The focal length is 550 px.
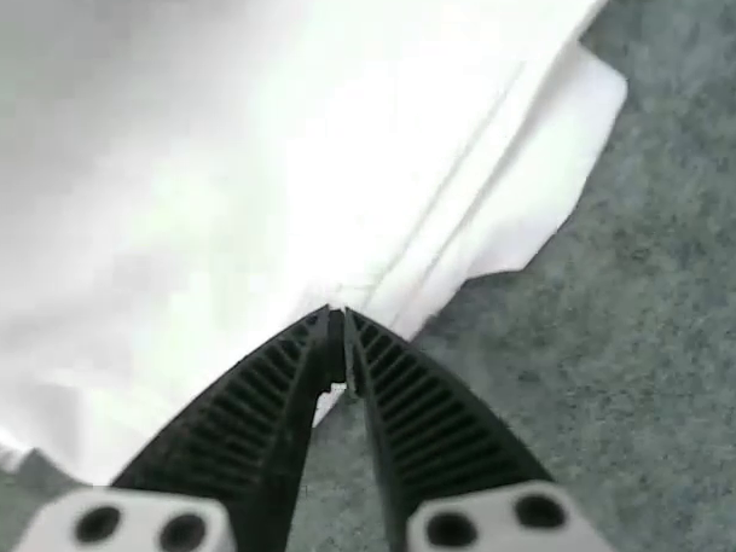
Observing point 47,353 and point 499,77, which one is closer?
point 499,77

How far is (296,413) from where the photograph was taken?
10.5cm

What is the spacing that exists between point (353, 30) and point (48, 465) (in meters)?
0.15

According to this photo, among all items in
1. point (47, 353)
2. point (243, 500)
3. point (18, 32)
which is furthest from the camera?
point (47, 353)

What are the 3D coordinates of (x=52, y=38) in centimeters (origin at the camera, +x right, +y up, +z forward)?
(-7.1, 5.4, 12.2)

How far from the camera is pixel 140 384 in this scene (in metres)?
0.15

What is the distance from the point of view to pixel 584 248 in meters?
0.15

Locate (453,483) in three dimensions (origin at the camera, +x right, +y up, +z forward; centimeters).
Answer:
(1.3, -3.2, 8.6)

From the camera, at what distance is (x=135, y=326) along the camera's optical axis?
0.484 feet

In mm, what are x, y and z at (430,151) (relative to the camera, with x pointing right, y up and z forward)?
(15, 30, 133)

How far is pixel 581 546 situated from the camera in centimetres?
7.1

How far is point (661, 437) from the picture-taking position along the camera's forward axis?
6.65 inches

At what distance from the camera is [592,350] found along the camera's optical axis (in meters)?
0.16

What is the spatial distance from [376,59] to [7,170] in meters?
0.09

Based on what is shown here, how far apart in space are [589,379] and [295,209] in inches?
3.81

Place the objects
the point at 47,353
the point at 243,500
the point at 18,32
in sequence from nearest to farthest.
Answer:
the point at 243,500 < the point at 18,32 < the point at 47,353

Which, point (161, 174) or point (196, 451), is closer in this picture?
point (196, 451)

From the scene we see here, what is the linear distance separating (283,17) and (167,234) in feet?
0.20

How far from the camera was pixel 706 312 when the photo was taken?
155mm

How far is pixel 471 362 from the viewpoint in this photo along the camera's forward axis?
156mm

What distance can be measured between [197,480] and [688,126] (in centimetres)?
13.5

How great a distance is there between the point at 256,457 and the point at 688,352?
13.0cm

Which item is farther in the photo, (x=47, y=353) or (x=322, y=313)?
(x=47, y=353)
